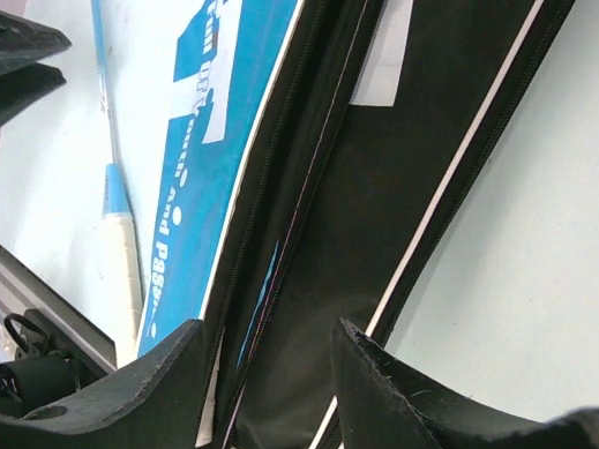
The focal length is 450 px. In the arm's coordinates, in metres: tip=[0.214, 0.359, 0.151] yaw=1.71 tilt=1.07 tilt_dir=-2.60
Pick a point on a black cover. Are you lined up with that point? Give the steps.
Black cover: pixel (392, 156)
Spot straight below the gripper: (381, 320)
Gap right in the picture ≈ 0.011 m
Gap up in the picture ≈ 0.079 m
Picture right, in the arm's axes = (cos(yaw), sin(yaw)) = (cos(1.71), sin(1.71)) = (-0.139, 0.990)
Picture up, in the arm's axes = (-sin(yaw), cos(yaw)) = (-0.990, -0.139)
Move = gap right · picture right + gap up · picture up = 0.011 · (-0.139, 0.990) + 0.079 · (-0.990, -0.139) = (-0.080, 0.000) m
Target = tip + move = (0.214, 0.359) + (-0.080, 0.000) = (0.134, 0.359) m
Distance to move = √((-0.080)² + 0.000²) = 0.080 m
Lined up (within 0.02 m)? 0.080 ≥ 0.02, so no
